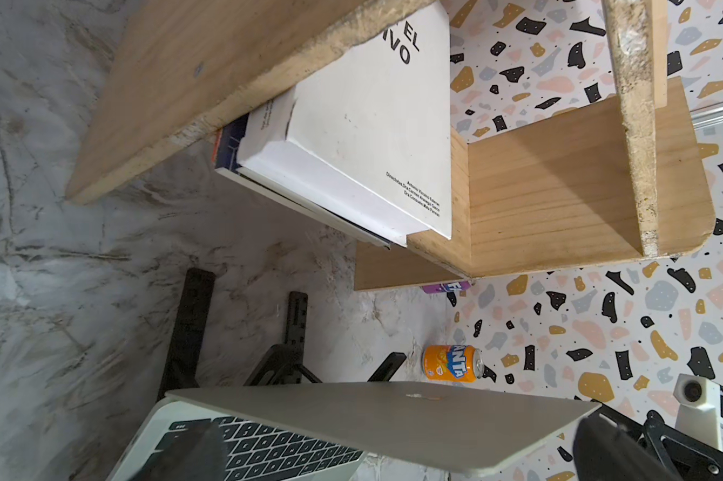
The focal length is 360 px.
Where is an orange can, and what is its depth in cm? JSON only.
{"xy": [450, 361], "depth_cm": 70.6}
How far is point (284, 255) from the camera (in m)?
0.502
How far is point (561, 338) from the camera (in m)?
0.789
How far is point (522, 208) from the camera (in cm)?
47.8
